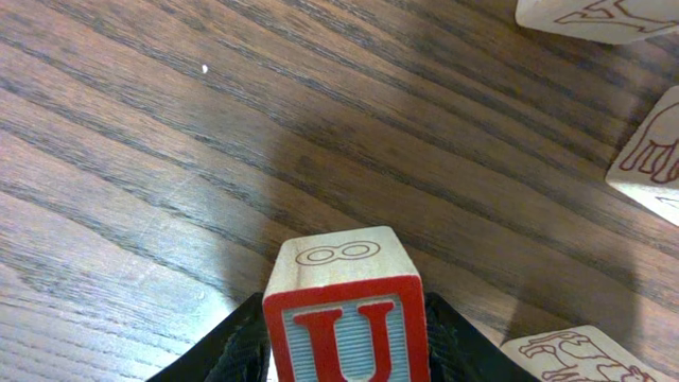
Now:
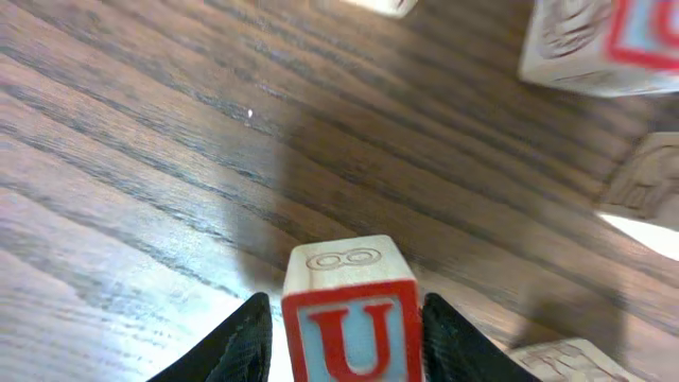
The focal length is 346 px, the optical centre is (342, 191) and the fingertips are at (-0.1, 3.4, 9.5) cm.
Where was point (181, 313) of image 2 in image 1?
[137, 298]
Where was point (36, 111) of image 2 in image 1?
out of view
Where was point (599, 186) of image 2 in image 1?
[610, 150]
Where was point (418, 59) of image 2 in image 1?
[395, 2]
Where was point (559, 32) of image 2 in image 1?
out of view
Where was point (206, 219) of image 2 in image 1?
[159, 191]
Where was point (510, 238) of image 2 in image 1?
[509, 212]
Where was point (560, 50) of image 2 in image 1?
out of view
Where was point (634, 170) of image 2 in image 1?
[649, 129]
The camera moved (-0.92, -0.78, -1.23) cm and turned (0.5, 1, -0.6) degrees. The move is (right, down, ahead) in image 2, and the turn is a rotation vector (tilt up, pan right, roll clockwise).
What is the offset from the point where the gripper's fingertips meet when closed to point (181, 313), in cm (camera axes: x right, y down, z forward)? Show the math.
Same point in image 1: (137, 298)
Lens distortion: small
With the camera's turn undone = (137, 298) rotated by (-0.5, -1, 0.6) degrees = (127, 300)
Disparity in x = 127 − 181 = -54 px
Pixels from centre = 127 − 342 = -215 px
Depth = (focal length × move right − pixels from centre × move ahead) / disparity = (346 × (-0.92) − (-215) × (-1.23)) / (-54) = (-318.32 − 264.45) / (-54) = -582.77 / (-54) = 10.8 cm
Right of the camera = (x − centre x) × depth / focal length = (181 − 342) × 10.8 / 346 = -5.0 cm
Down from the camera = (y − centre y) × depth / focal length = (313 − 191) × 10.8 / 346 = 3.8 cm
From the fingertips = (right, down, depth) − fingertips = (-5.0, 3.8, 10.8) − (-0.1, 3.4, 9.5) = (-4.9, 0.4, 1.3) cm
Would closing now pinch that exact spot? maybe
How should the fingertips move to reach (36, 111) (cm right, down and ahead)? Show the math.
Same point in image 1: out of view, so can't triangulate
Depth by eye ≈ 9.2 cm
Right of the camera = (x − centre x) × depth / focal length = (36 − 342) × 9.2 / 346 = -8.1 cm
Down from the camera = (y − centre y) × depth / focal length = (111 − 191) × 9.2 / 346 = -2.1 cm
From the fingertips = (right, down, depth) − fingertips = (-8.1, -2.1, 9.2) − (-0.1, 3.4, 9.5) = (-8.0, -5.5, -0.3) cm
Would closing now pinch that exact spot? no
